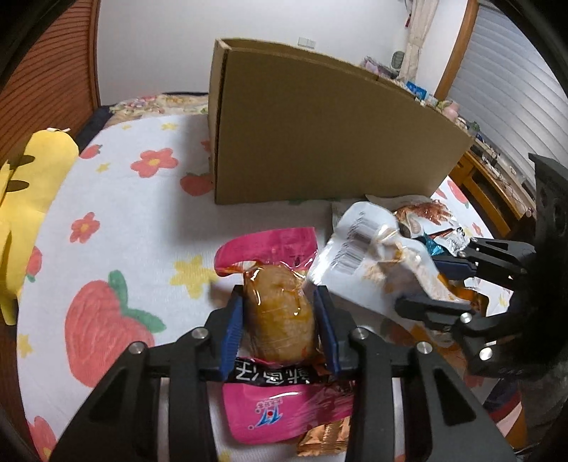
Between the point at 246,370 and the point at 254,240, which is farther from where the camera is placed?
the point at 254,240

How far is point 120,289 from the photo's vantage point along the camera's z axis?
0.363ft

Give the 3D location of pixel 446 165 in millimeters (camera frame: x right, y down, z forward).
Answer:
(214, -91, 212)

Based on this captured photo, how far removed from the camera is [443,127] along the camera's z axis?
0.153 meters

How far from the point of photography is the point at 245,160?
144mm

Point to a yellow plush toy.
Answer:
[25,199]

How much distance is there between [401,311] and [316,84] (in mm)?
148

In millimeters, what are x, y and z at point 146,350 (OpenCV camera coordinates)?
(-48, 41, 59)

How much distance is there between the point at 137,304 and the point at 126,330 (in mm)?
19

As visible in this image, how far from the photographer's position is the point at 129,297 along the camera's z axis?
0.360 feet

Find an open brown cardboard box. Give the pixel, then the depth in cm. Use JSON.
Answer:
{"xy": [320, 135], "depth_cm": 14.1}

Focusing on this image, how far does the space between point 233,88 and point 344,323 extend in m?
0.129

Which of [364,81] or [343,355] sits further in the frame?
[364,81]

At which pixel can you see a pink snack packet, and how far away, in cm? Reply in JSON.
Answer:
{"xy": [280, 316], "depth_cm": 9.1}

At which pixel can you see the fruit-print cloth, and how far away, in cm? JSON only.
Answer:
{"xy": [117, 220], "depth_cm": 14.0}

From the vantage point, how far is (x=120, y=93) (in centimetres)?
119.7

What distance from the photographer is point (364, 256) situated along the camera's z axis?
0.132 m

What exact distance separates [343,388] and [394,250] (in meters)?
0.088

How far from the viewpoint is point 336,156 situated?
16.2 cm

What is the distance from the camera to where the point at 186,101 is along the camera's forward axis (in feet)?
2.999

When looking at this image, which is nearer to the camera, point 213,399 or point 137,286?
point 213,399
